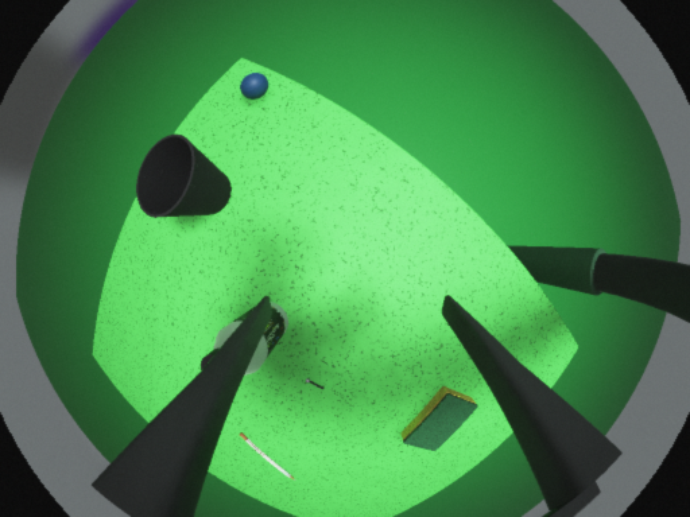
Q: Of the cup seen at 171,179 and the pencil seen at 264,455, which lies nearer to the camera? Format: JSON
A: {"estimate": "cup"}
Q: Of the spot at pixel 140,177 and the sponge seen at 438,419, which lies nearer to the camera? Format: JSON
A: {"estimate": "spot at pixel 140,177"}
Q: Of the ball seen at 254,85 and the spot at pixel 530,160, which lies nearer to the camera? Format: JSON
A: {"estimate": "ball seen at 254,85"}
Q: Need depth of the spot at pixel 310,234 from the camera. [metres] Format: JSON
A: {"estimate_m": 0.272}
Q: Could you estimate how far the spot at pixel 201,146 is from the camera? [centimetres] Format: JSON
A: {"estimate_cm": 26.6}
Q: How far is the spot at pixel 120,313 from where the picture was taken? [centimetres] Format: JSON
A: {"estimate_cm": 28.3}
